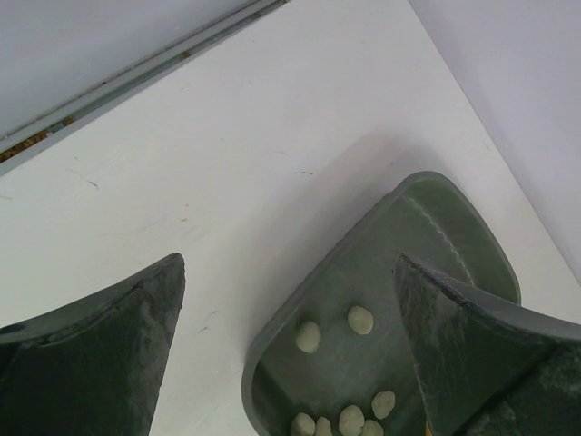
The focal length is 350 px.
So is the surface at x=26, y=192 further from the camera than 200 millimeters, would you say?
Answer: yes
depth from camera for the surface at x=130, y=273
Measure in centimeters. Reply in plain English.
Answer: The distance between the lens and the surface at x=130, y=273 is 33.9 centimeters.
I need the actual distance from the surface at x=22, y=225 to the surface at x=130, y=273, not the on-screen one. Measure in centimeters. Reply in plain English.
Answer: The surface at x=22, y=225 and the surface at x=130, y=273 sit about 9.9 centimeters from each other.
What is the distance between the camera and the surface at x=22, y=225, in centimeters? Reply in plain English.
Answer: The estimated depth of the surface at x=22, y=225 from the camera is 30.8 centimeters.
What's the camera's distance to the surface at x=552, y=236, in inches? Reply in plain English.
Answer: The surface at x=552, y=236 sits 23.7 inches from the camera.
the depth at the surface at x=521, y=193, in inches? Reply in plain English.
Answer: The distance from the camera to the surface at x=521, y=193 is 22.9 inches.
